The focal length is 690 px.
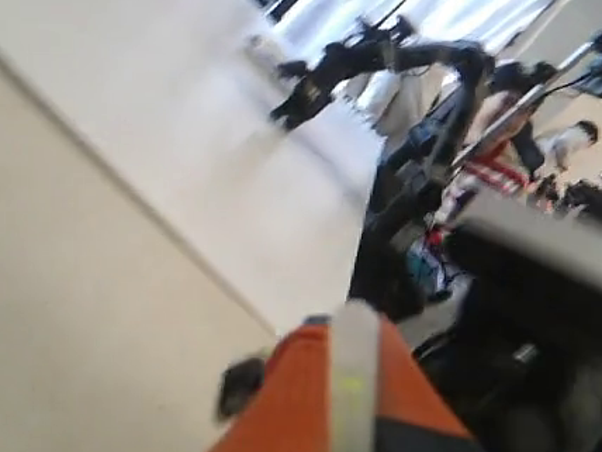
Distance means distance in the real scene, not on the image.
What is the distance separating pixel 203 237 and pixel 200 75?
0.560m

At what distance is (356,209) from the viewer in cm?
150.8

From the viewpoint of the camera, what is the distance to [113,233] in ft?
2.514

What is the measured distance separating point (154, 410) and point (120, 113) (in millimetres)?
487

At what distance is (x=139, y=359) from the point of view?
0.656 metres

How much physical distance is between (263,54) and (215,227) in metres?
0.956

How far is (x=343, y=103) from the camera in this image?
2.319 meters

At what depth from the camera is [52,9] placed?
3.436ft

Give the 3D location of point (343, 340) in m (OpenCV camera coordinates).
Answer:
(0.007, 0.017, 0.106)

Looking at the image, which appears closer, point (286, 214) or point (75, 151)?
point (75, 151)

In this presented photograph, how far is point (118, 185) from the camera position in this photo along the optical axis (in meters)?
0.843

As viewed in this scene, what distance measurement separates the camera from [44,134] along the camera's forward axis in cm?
80.4

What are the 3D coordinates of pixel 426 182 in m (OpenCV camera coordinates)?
(0.265, -0.091, 1.438)

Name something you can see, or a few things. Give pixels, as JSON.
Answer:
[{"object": "stick", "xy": [353, 409]}]

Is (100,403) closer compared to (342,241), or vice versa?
(100,403)

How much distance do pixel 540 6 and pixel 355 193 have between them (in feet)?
7.462

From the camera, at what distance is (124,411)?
1.967ft

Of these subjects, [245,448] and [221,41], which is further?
[221,41]
